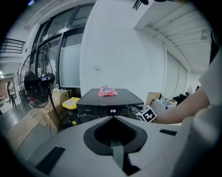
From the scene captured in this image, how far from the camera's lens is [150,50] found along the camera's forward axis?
3.124ft

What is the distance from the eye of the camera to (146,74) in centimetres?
109.9

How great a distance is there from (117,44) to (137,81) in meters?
0.938

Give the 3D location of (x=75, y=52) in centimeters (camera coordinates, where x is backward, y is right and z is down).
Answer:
(-110.4, -101.3, -104.7)

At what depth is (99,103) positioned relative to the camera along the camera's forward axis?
0.395 meters

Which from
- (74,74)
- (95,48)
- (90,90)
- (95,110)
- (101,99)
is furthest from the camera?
(74,74)

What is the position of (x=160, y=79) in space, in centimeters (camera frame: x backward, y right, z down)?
(-117.4, 139.1, -27.6)

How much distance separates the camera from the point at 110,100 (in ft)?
1.505

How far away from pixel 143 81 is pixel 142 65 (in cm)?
38.5

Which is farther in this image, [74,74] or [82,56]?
[74,74]

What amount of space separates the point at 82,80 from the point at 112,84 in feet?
2.106

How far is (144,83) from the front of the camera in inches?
45.41

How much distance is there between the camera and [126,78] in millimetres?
1090

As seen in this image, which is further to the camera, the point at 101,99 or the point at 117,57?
the point at 117,57

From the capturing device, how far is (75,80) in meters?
1.300

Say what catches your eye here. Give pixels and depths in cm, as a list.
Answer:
- lit display (113, 111): 38.9 cm

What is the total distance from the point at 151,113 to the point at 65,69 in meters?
1.978

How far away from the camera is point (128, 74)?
1071mm
